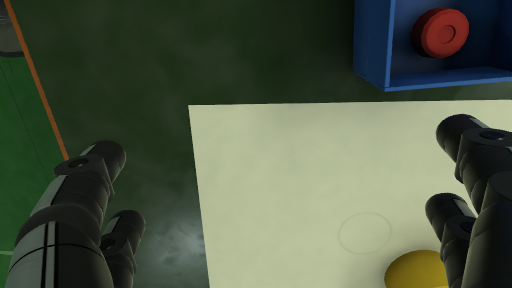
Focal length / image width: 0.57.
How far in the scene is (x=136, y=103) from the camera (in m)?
0.285

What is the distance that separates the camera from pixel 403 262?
1.105ft

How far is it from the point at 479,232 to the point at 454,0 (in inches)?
8.01

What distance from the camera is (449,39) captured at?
0.200m

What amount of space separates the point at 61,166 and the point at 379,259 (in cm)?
34.8

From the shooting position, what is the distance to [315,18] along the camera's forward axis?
251 millimetres

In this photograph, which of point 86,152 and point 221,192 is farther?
point 221,192

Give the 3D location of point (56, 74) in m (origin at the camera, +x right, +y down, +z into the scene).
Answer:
(-0.186, -0.065, 0.277)

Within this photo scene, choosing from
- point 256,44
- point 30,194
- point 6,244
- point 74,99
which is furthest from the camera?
point 6,244

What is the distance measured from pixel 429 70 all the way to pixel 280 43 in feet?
0.391

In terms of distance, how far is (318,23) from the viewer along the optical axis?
0.252 metres

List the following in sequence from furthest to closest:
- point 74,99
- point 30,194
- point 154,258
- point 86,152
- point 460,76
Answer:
point 30,194 → point 154,258 → point 74,99 → point 460,76 → point 86,152

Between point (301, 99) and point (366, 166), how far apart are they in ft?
0.322

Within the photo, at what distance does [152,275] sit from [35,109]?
1.016 metres

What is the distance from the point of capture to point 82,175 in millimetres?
98

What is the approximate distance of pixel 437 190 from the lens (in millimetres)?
310

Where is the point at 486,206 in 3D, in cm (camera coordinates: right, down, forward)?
(5.6, 1.5, 7.2)

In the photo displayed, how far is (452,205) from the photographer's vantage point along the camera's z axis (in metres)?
0.124

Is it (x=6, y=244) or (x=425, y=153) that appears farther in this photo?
(x=6, y=244)

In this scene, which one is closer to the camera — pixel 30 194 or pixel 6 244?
pixel 30 194

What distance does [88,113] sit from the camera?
291 mm

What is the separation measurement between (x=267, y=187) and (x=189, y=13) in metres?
0.183

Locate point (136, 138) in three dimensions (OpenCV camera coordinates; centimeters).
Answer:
(-12.0, -0.6, 29.9)
